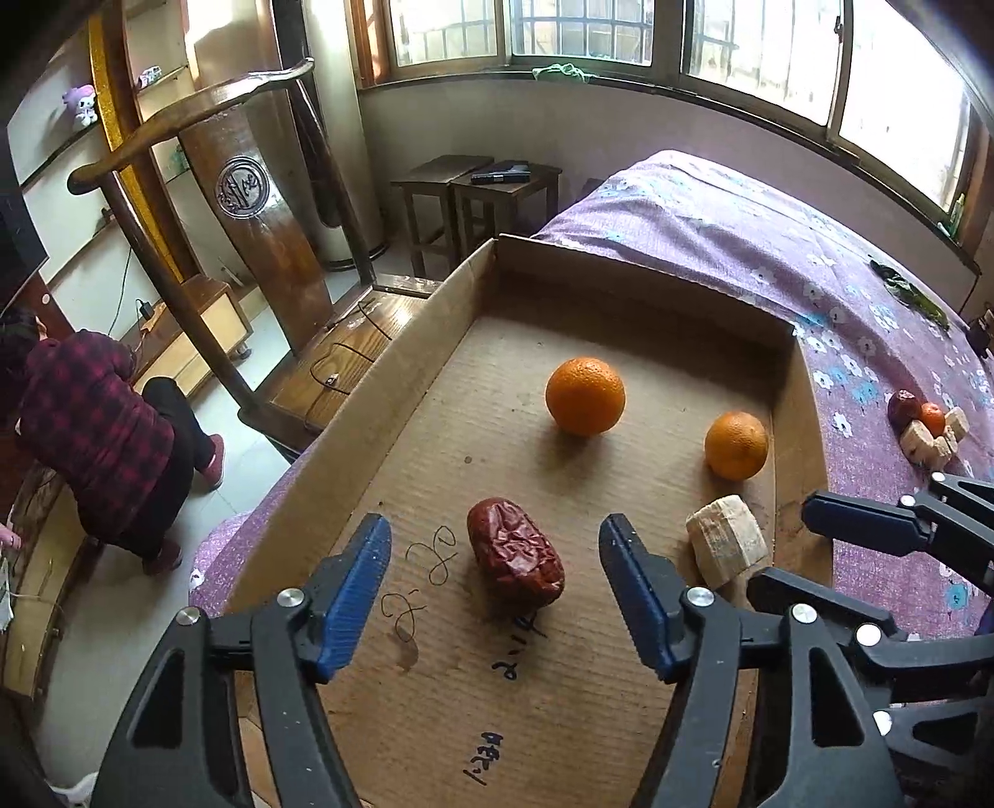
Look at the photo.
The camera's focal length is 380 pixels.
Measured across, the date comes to 2.5 centimeters.
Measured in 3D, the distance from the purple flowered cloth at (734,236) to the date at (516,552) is 38.8 centimeters.
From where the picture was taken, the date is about 12.3 centimeters away.
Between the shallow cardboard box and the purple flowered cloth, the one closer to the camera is the shallow cardboard box.
